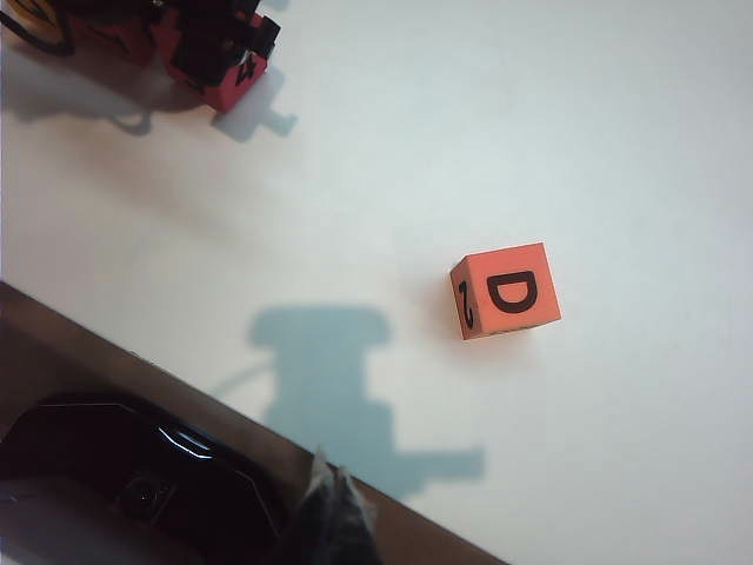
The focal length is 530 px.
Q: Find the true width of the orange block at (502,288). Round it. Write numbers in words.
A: six centimetres
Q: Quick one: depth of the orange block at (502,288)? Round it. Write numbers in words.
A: thirty-three centimetres
